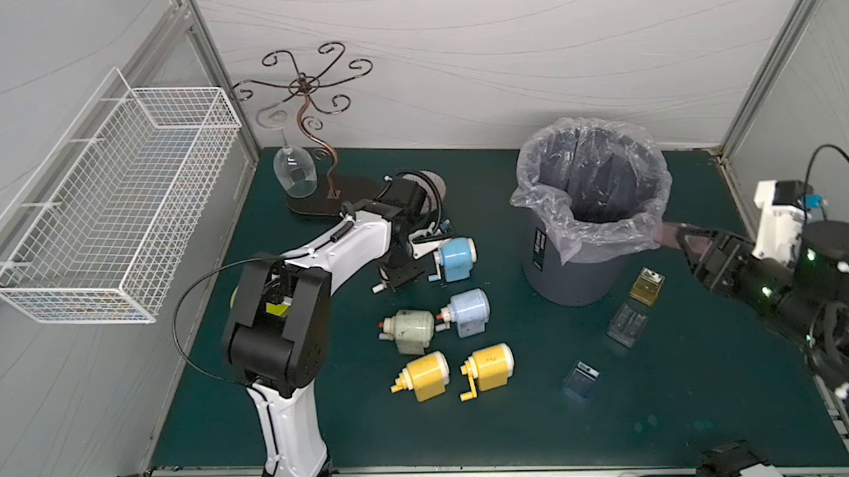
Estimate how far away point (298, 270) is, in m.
0.541
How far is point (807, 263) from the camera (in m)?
0.444
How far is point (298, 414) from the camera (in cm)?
57.0
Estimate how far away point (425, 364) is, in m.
0.806
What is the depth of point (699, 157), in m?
1.250
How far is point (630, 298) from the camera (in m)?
0.984
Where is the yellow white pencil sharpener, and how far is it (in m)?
(486, 370), 0.811 m
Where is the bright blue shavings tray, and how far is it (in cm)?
(582, 381), 87.8 cm
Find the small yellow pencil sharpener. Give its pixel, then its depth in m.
(427, 376), 0.804 m
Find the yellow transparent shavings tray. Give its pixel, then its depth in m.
(647, 285), 0.998 m
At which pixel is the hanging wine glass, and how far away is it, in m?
(296, 172), 0.911 m
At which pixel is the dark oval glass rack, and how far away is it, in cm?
(326, 201), 111.6 cm
